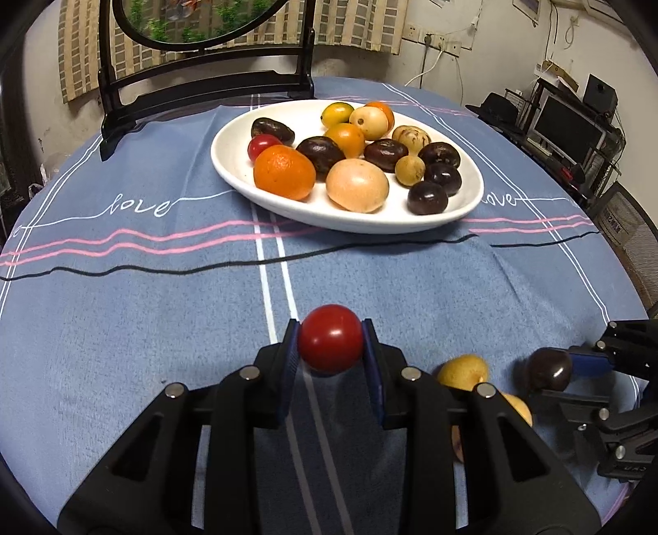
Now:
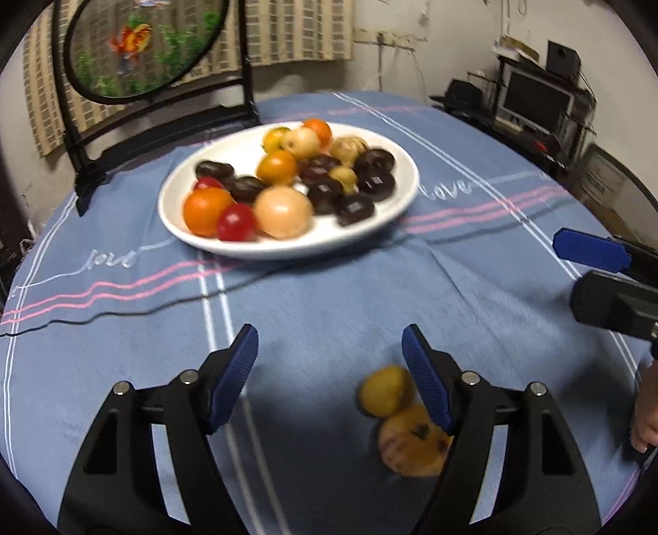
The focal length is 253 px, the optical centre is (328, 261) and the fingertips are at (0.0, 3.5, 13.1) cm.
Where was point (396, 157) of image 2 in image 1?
[461, 156]
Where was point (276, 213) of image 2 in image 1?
[355, 184]
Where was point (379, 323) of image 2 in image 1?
[448, 314]
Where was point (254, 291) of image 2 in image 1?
[320, 263]
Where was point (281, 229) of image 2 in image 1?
[359, 201]
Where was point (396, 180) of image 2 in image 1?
[461, 179]
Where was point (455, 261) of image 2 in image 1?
[510, 266]
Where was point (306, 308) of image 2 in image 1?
[378, 288]
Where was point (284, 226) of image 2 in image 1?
[362, 199]
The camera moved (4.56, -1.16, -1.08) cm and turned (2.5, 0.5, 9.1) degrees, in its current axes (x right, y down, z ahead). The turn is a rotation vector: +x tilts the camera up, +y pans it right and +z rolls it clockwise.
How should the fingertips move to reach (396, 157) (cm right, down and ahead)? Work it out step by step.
Same point in image 1: (461, 156)
Lens distortion: too large to triangulate
Depth ≈ 25.1 cm
Right of the camera ≈ 7.3 cm
Down from the camera ≈ -11.2 cm
Offset = (right, down, depth) − fingertips = (7.3, -11.2, 25.1) − (0.0, 3.5, 13.1) = (7.3, -14.7, 12.0) cm
Is that point where the fingertips would close? no
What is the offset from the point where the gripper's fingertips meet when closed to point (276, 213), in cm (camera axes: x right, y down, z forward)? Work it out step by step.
Same point in image 1: (355, 184)
Lens distortion: small
With the camera's turn undone = (355, 184) rotated by (-2.5, -0.5, -9.1) degrees = (341, 193)
Parallax in x = 341 − 276 = 65 px
Pixels from centre = 341 − 328 = 13 px
Depth = (focal length × move right − pixels from centre × move ahead) ÷ parallax = (253 × 4.56 − 13 × (-1.08)) ÷ 65 = (1153.68 − (-14.04)) ÷ 65 = 1167.72 ÷ 65 = 18.0 cm
Right of the camera = (x − centre x) × depth ÷ focal length = (276 − 328) × 18.0 ÷ 253 = -3.7 cm
Down from the camera = (y − centre y) × depth ÷ focal length = (213 − 261) × 18.0 ÷ 253 = -3.4 cm
Offset = (right, down, depth) − fingertips = (-3.7, -3.4, 18.0) − (0.0, 3.5, 13.1) = (-3.7, -6.9, 4.9) cm
Is that point where the fingertips would close? no
